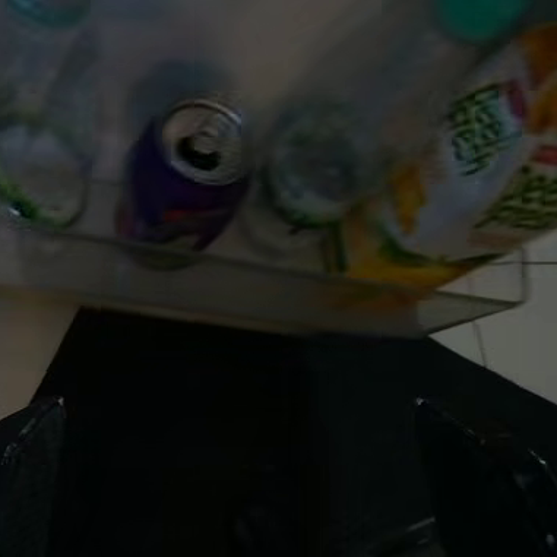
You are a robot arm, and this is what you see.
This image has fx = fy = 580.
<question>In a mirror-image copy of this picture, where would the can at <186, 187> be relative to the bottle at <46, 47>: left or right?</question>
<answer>left</answer>
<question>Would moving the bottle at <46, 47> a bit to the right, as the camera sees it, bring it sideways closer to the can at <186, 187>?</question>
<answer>yes</answer>
